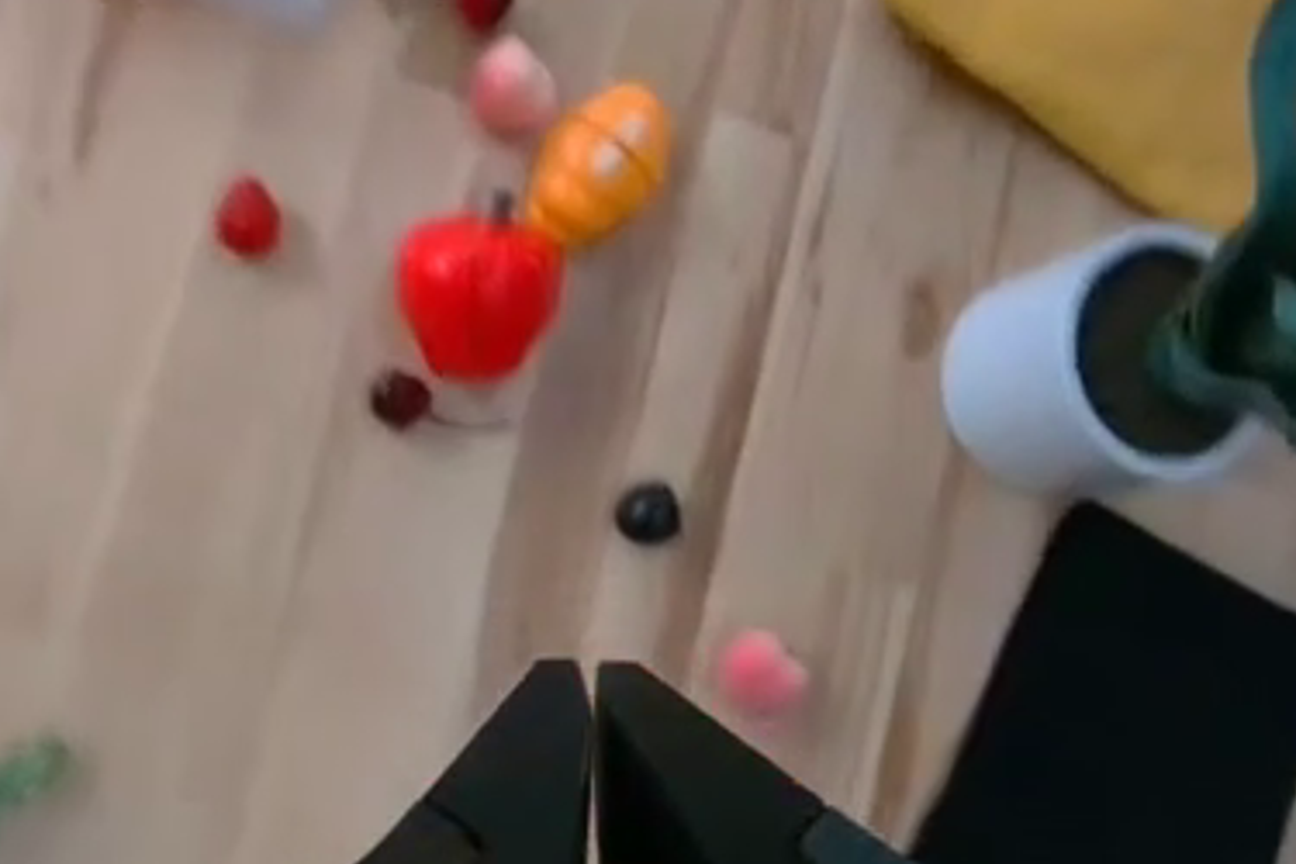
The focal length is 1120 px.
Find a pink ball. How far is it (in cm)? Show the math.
Pixel: (762, 675)
Edge pixels: (728, 643), (794, 709)
Size in the image = sqrt((794 - 728)^2 + (709 - 643)^2) = 93 px
Real size: about 3.6 cm
Depth = focal length * real size / size in the image = 1120 * 3.6 / 93 = 43.4 cm
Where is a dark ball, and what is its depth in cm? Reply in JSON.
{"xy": [648, 513], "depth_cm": 41.5}
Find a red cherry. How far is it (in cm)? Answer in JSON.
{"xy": [247, 219], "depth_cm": 39.2}
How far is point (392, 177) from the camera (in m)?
0.419
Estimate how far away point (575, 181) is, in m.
0.407
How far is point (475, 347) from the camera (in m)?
0.388
